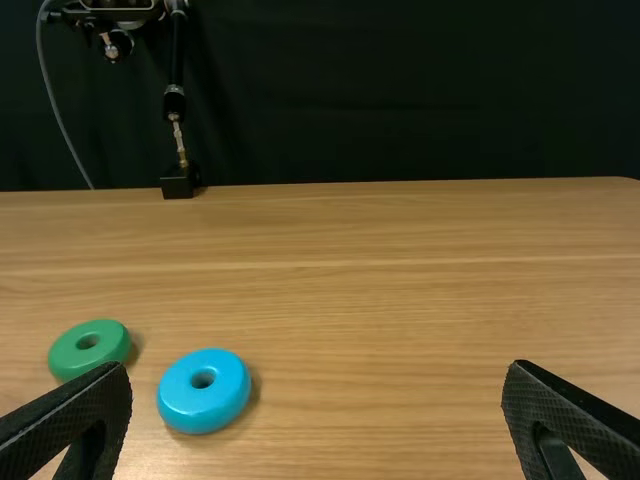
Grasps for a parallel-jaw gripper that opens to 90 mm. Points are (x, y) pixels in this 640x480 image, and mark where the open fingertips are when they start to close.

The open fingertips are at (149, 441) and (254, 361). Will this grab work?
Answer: Yes

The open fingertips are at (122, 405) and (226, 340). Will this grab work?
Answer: No

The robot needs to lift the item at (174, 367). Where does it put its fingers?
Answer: [[144, 420], [264, 375]]

